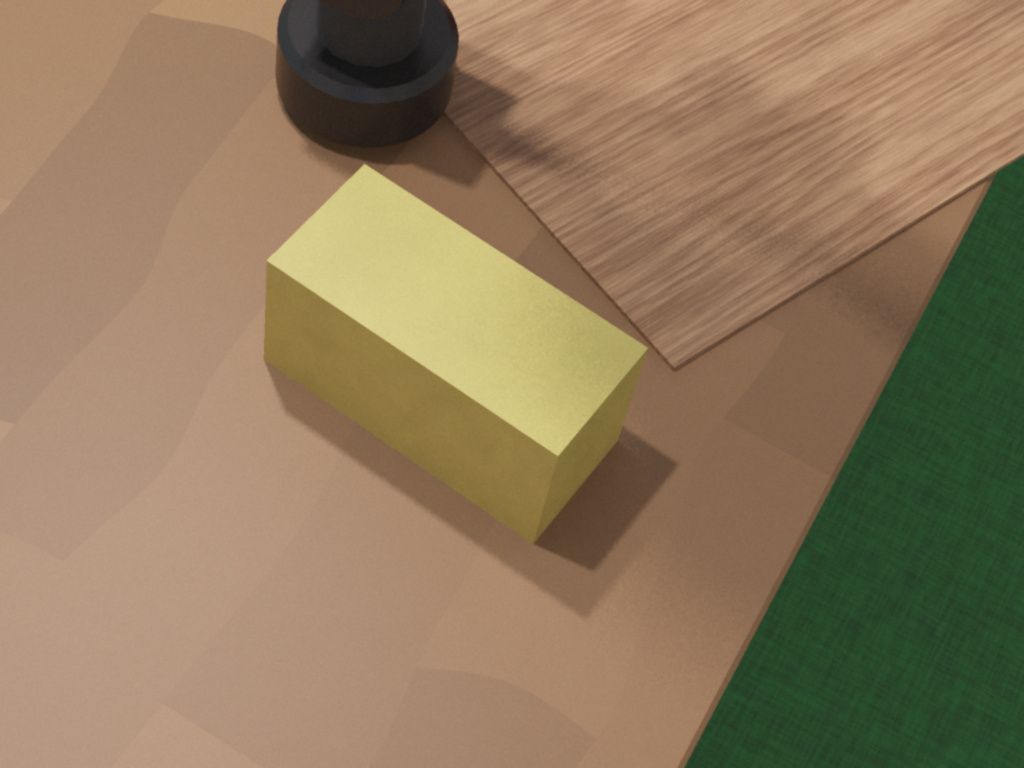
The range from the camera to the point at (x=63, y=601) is 26.9 inches.
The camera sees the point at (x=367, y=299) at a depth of 27.1 inches.
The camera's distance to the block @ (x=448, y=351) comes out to 26.8 inches.
